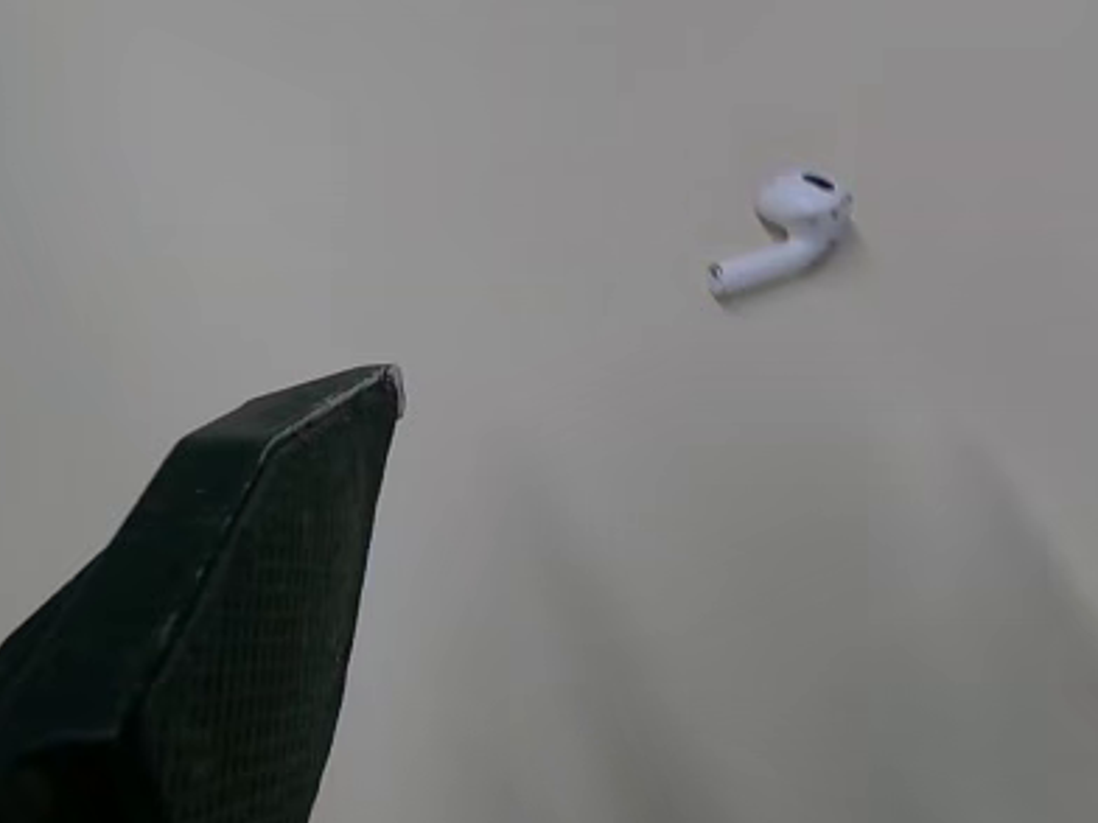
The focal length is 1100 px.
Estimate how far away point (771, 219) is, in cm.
19.0
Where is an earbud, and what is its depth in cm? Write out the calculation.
Location: (805, 208)
Edges: (751, 289), (824, 180)
Apparent span = √((824 − 751)² + (289 − 180)²) = 131 px
Real span ≈ 2.2 cm
Distance from the camera = focal length × real span / apparent span = 1100 × 2.2 / 131 = 18.5 cm
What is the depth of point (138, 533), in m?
0.066
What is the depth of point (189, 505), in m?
0.068
